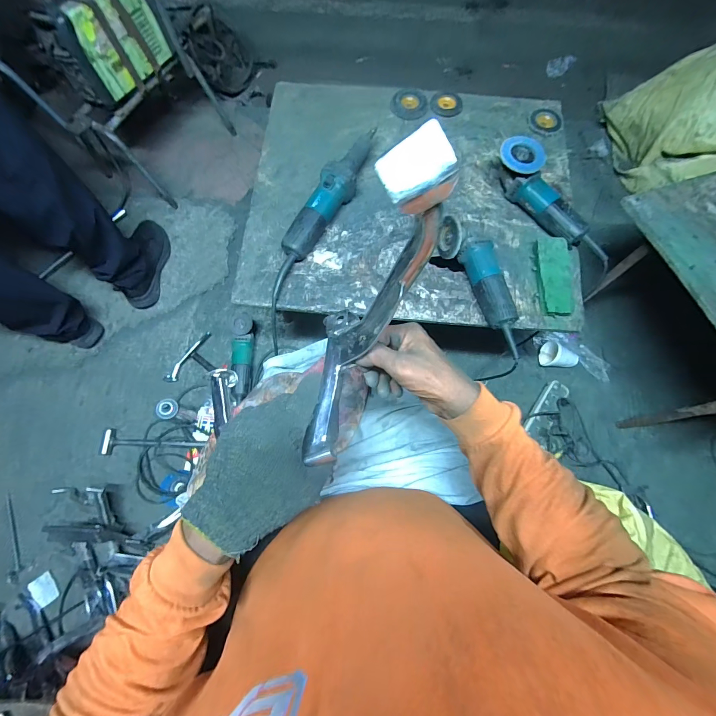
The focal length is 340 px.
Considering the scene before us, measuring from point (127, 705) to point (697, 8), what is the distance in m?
2.797

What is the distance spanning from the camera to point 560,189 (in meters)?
0.812

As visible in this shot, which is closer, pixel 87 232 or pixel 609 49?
pixel 87 232

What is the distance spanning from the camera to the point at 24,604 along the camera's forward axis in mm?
883

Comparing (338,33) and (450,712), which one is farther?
(338,33)

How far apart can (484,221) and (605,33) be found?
1.751m

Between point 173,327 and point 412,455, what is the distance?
3.185ft

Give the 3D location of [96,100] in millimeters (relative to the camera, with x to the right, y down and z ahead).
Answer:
(-746, -736, 966)

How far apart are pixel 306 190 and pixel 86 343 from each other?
34.94 inches

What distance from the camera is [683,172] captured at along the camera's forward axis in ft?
3.370

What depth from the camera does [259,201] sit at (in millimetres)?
791

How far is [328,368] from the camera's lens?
1.223 ft

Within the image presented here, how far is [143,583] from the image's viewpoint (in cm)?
28.1

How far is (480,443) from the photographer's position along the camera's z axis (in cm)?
33.3

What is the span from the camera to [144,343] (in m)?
1.107

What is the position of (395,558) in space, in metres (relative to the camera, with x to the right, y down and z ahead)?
(0.033, 0.174, 0.294)

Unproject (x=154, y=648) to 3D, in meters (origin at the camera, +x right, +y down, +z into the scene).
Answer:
(-0.165, 0.235, 0.274)

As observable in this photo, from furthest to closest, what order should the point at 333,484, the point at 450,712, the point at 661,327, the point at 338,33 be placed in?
the point at 338,33
the point at 661,327
the point at 333,484
the point at 450,712

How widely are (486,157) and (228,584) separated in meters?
0.986

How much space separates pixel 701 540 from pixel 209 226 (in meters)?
1.778

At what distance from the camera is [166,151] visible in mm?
1294

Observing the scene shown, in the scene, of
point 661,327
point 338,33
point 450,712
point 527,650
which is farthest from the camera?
point 338,33

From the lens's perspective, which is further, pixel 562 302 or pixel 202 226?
pixel 202 226
